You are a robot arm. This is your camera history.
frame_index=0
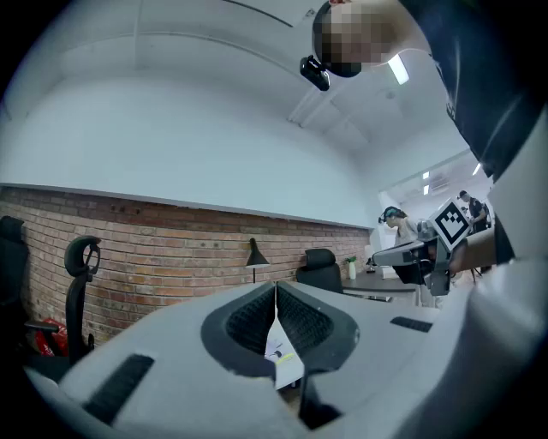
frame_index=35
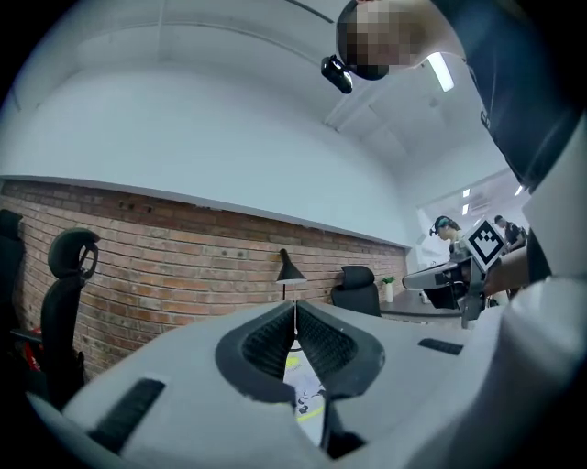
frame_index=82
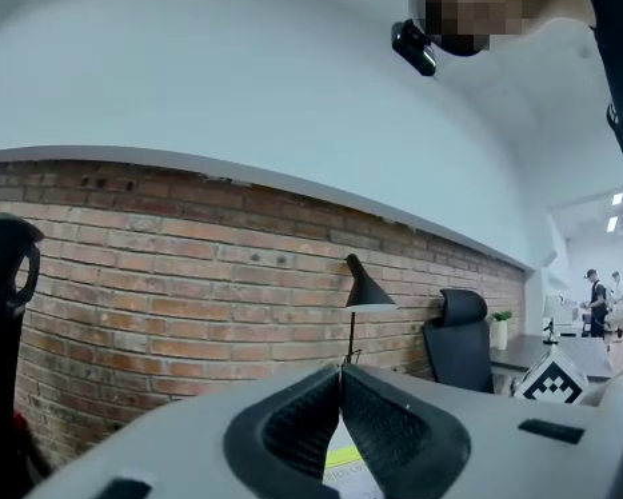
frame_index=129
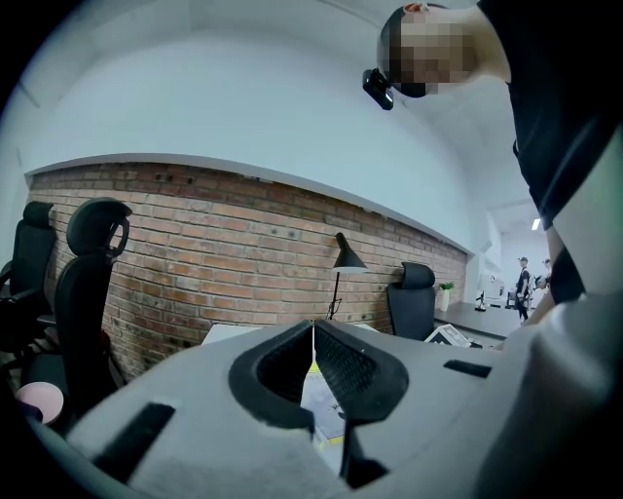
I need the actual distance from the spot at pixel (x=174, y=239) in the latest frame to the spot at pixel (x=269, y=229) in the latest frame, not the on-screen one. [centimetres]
Around 44.6cm.

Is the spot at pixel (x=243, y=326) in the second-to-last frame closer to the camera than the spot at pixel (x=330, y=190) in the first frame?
Yes.

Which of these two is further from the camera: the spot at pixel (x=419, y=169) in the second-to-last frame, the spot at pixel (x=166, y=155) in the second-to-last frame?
The spot at pixel (x=419, y=169) in the second-to-last frame.

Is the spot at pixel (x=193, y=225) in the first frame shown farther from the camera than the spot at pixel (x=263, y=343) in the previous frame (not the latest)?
Yes.

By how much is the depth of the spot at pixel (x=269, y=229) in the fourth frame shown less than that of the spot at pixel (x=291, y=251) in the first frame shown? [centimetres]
43.6cm.

